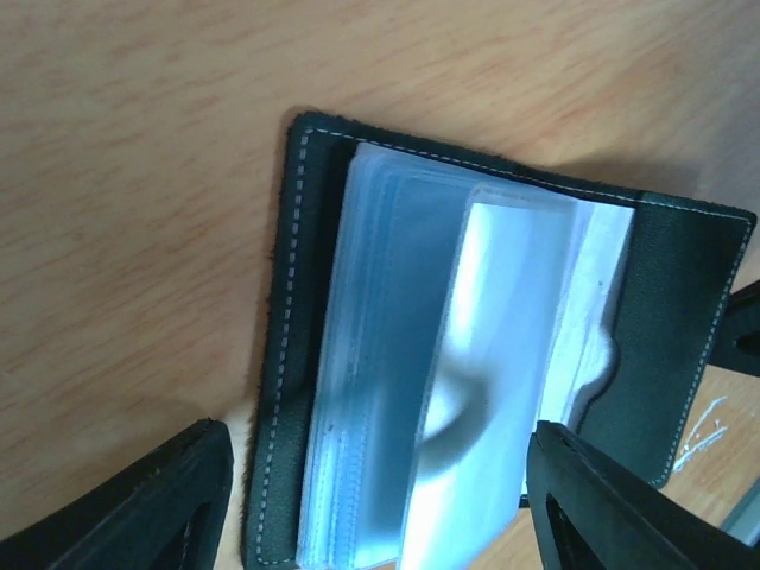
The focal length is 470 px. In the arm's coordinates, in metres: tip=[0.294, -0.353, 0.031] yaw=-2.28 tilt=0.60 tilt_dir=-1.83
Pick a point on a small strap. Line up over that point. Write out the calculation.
Small strap: pixel (738, 339)
Where the gripper would land: (369, 436)
Gap right in the image ≈ 0.144 m
Gap up in the image ≈ 0.001 m
Image right, in the arm's axes = (cos(yaw), sin(yaw)) = (cos(-2.28), sin(-2.28)) = (-0.651, -0.759)
Image up, in the arm's axes = (-sin(yaw), cos(yaw)) = (0.759, -0.651)
Move = gap right × image right + gap up × image up = 0.144 × (-0.651, -0.759) + 0.001 × (0.759, -0.651) = (-0.093, -0.110) m
Target = tip + move = (0.294, -0.353) + (-0.093, -0.110) = (0.201, -0.463) m
Distance to move = √((-0.093)² + (-0.110)²) = 0.144 m
Lined up before the move (within 0.02 m)? 0.144 ≥ 0.02, so no
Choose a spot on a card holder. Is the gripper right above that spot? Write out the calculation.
Card holder: pixel (686, 244)
Where the gripper would land: (369, 436)
Gap right in the image ≈ 0.110 m
Gap up in the image ≈ 0.036 m
Image right, in the arm's axes = (cos(yaw), sin(yaw)) = (cos(-2.28), sin(-2.28)) = (-0.651, -0.759)
Image up, in the arm's axes = (-sin(yaw), cos(yaw)) = (0.759, -0.651)
Move = gap right × image right + gap up × image up = 0.110 × (-0.651, -0.759) + 0.036 × (0.759, -0.651) = (-0.044, -0.107) m
Target = tip + move = (0.294, -0.353) + (-0.044, -0.107) = (0.250, -0.460) m
Distance to move = √((-0.044)² + (-0.107)²) = 0.116 m
Lined up (within 0.02 m)? 0.116 ≥ 0.02, so no
